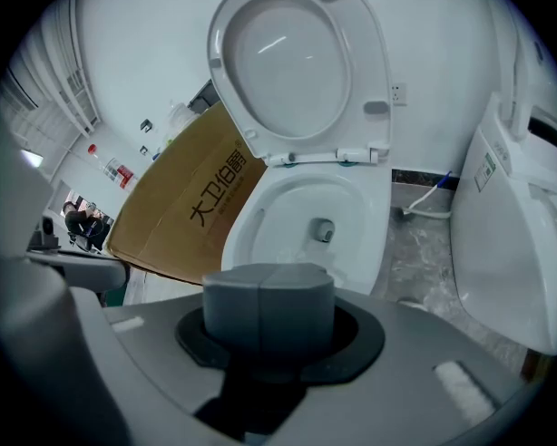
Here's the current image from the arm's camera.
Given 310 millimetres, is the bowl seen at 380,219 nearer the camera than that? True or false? True.
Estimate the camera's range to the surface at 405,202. 505 millimetres.
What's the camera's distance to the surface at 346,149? 249 millimetres.
